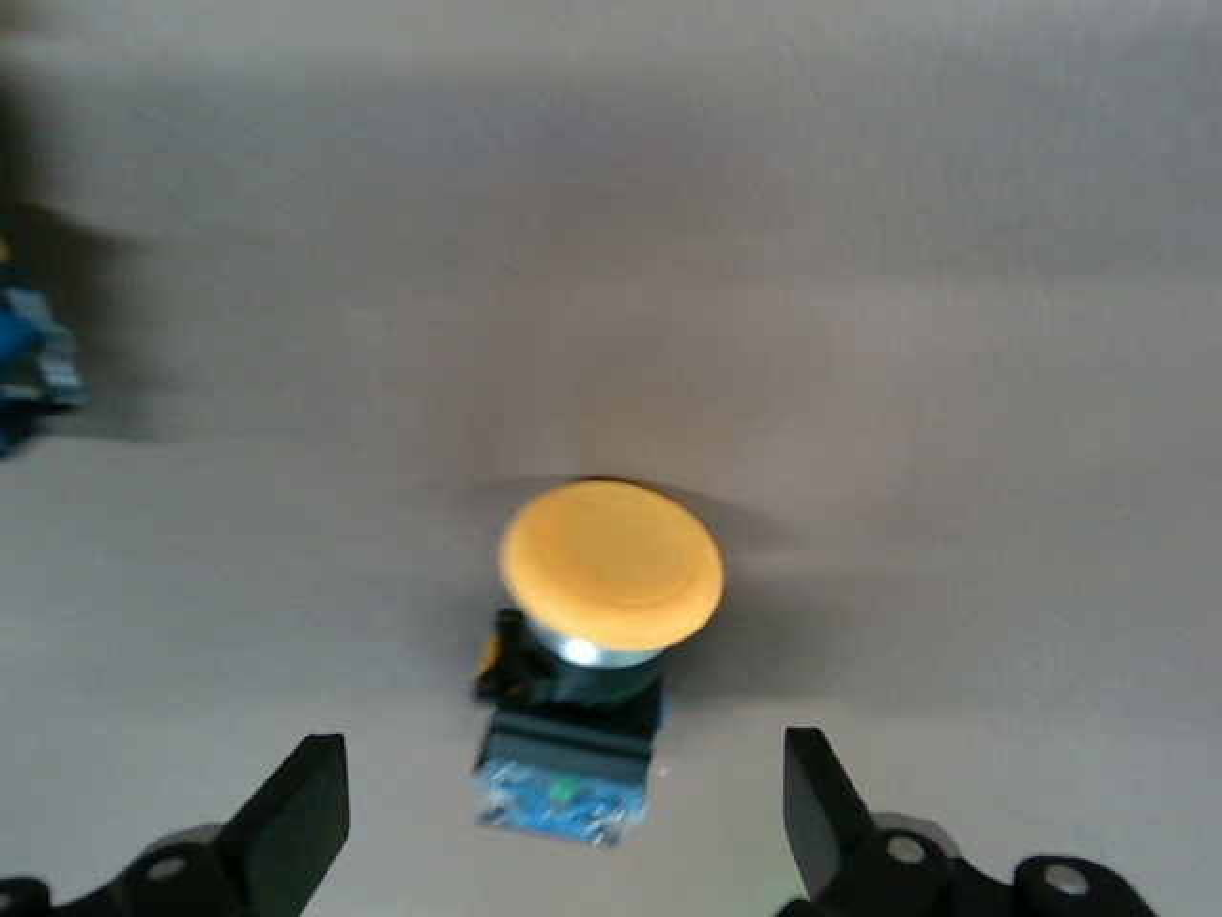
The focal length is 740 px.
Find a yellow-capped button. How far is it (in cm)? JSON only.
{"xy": [608, 562], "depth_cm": 12.7}
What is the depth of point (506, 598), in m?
0.16
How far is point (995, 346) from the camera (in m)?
0.12
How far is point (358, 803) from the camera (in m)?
0.20
